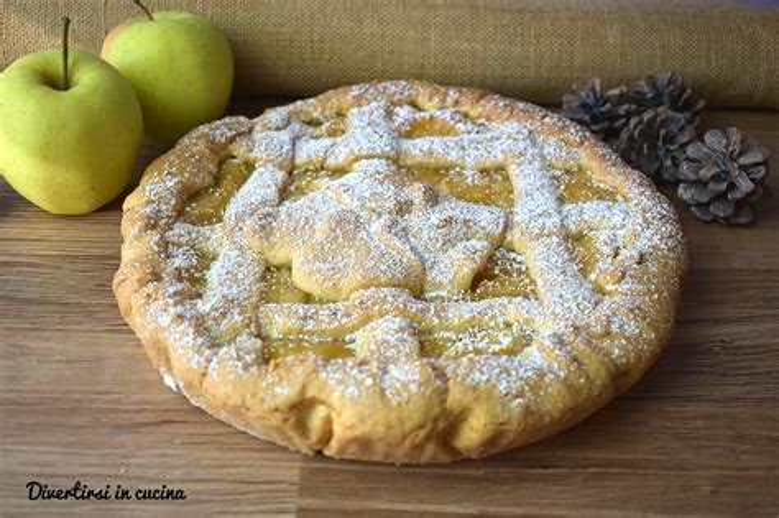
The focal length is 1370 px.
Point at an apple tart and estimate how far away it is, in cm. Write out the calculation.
Position in the image: (400, 273)
Edge pixels: (124, 268), (681, 273)
Size in pixels = sqrt((681 - 124)^2 + (273 - 268)^2) = 557 px
True size: about 25.2 cm
Depth = focal length * true size / size in pixels = 1370 * 25.2 / 557 = 62.0 cm
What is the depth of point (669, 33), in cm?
79.2
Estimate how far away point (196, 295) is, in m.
0.605
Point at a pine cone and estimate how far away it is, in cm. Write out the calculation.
Position in the image: (723, 176)
Edge pixels: (707, 221), (738, 132)
Size in pixels = sqrt((738 - 707)^2 + (221 - 132)^2) = 94 px
True size: about 4.9 cm
Depth = focal length * true size / size in pixels = 1370 * 4.9 / 94 = 71.4 cm
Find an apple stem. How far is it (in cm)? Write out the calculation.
Position in the image: (64, 51)
Edge pixels: (64, 89), (66, 17)
Size in pixels = sqrt((66 - 64)^2 + (89 - 17)^2) = 72 px
True size: about 3.5 cm
Depth = focal length * true size / size in pixels = 1370 * 3.5 / 72 = 66.6 cm
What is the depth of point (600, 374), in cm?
57.2
